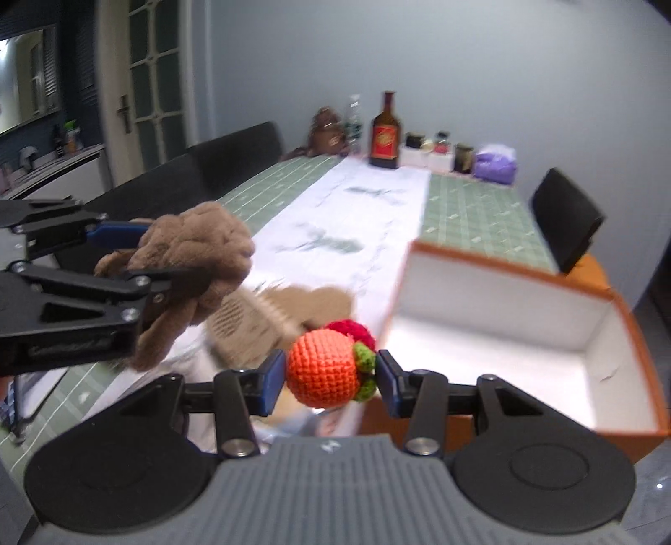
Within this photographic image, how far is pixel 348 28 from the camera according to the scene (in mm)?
831

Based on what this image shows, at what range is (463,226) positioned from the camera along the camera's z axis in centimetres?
64.4

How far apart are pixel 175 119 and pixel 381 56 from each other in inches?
43.82

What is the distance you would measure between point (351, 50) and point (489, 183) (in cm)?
66.4

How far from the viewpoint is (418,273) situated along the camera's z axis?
37.0 cm

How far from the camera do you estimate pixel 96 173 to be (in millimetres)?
1464

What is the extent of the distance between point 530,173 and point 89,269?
51.47 inches

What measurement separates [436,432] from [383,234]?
0.558 meters

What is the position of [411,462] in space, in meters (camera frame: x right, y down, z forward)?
(0.015, 0.034, 0.051)

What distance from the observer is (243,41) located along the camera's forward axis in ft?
3.110

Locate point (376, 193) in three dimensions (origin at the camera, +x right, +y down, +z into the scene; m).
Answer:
(0.113, -0.224, 0.770)

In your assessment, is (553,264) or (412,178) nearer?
(553,264)

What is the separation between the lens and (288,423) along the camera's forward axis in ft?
0.870

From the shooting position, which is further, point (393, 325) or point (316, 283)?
point (316, 283)

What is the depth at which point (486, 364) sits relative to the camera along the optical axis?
34.7 cm

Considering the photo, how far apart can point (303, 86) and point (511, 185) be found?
827 mm

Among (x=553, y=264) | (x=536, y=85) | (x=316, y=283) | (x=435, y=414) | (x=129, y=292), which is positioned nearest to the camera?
(x=435, y=414)

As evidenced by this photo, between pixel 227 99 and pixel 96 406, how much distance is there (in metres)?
1.267

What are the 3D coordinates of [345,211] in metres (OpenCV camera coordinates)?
(0.029, -0.155, 0.677)

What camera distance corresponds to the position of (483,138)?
0.923 m

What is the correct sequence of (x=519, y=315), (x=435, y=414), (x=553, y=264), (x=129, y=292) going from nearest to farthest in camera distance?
1. (x=435, y=414)
2. (x=129, y=292)
3. (x=519, y=315)
4. (x=553, y=264)

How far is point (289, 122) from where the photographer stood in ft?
3.647

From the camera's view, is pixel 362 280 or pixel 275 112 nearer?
pixel 362 280
